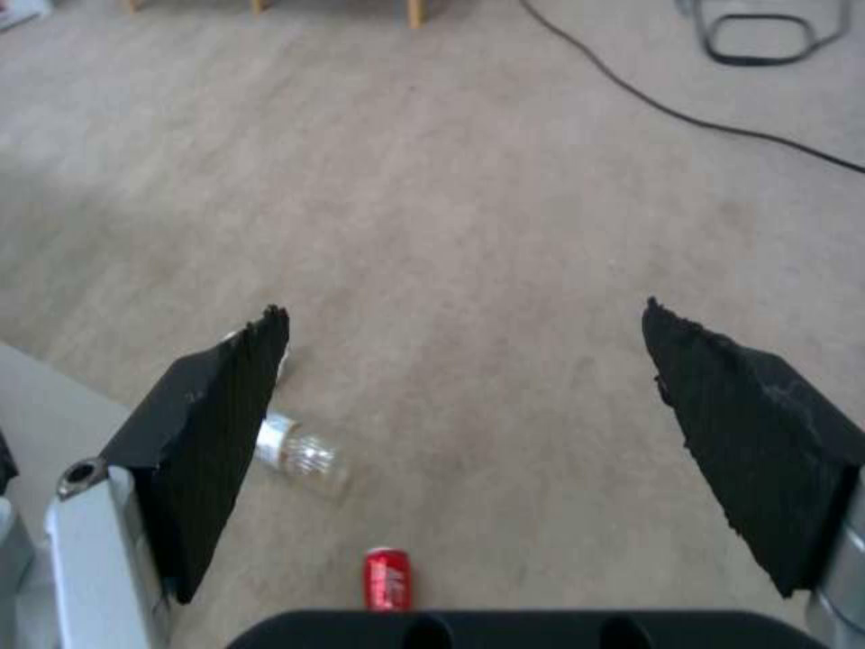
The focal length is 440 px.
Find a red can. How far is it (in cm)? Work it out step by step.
Location: (386, 566)
Opposite edges: (364, 580), (410, 580)
Span in the image = 410 − 364 = 46 px
Real span ≈ 4.9 cm
Distance = focal length × real span / span in the image = 440 × 4.9 / 46 = 46.9 cm
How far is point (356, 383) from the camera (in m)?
0.65
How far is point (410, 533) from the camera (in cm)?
52.4
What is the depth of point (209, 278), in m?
0.84
